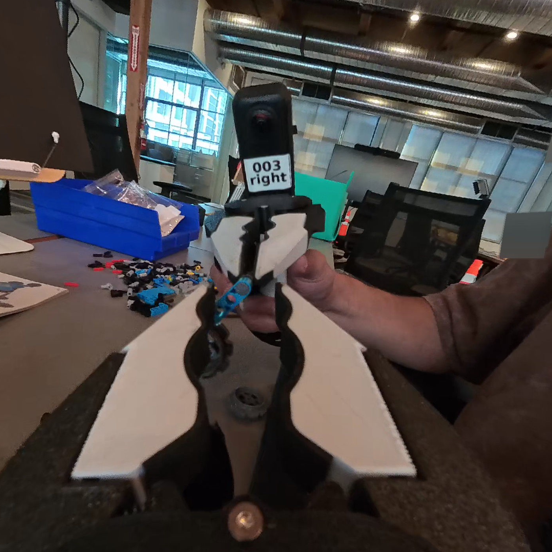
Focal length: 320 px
how far away is the blue bin near column 113, row 216 from the camera in this shot
Measure in centimetres. Roughly is fine. Format: JSON
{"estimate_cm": 61}

is the grey wheel near column 247, row 402 further away than 10 cm from cam
Format: JSON
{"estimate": true}

Is the spot at pixel column 376, row 269 set back farther from the camera than the spot at pixel column 524, row 393? Format: JSON
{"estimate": true}

Is the spot at pixel column 474, row 307 nearer to the point the photo was taken from than the spot at pixel column 151, row 420? Format: JSON
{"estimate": false}

